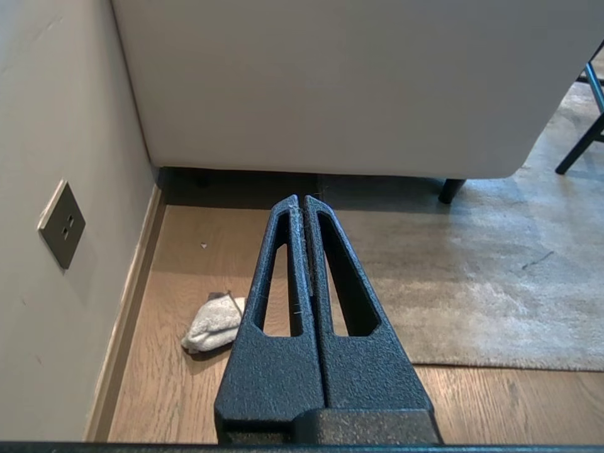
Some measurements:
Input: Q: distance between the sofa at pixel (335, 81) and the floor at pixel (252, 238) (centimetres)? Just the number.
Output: 41.1
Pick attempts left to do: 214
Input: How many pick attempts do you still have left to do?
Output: 214 pick attempts
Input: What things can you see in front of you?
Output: I can see a sofa, a rug, a wooden floor, a wall with a socket, a crumpled grey-white item, part of a dark-legged piece of furniture and my gripper's fingers.
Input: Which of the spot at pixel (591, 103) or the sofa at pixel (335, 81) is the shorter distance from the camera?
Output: sofa at pixel (335, 81)
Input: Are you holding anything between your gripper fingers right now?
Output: No, my gripper fingers are closed with nothing between them.
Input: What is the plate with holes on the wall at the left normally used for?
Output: Plugging in electrical devices
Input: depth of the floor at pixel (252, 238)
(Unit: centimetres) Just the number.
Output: 99.1
